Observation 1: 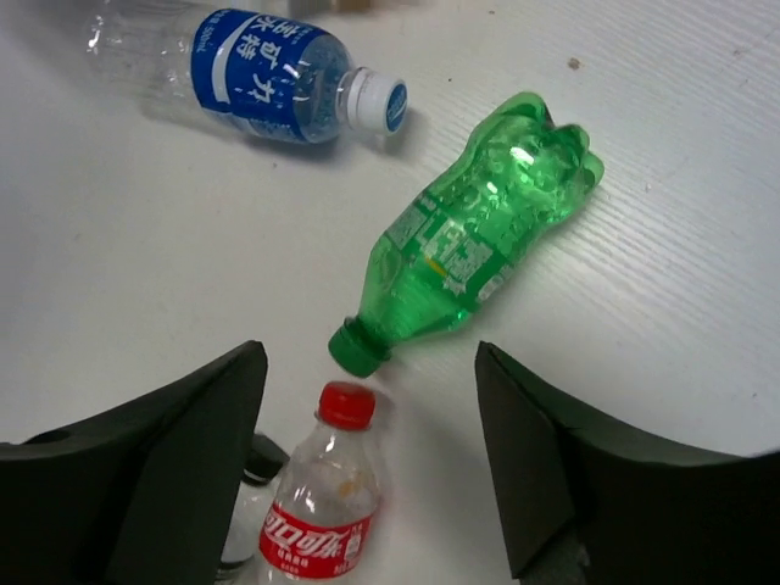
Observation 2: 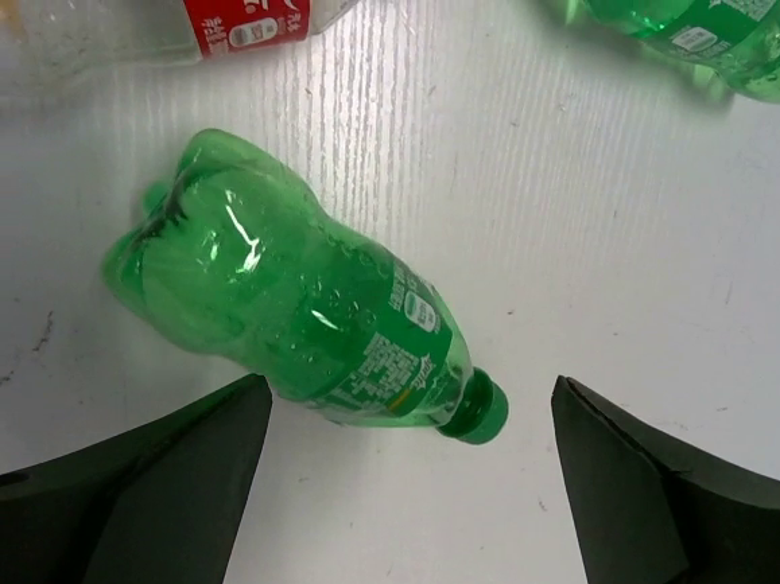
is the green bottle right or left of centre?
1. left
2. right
1. left
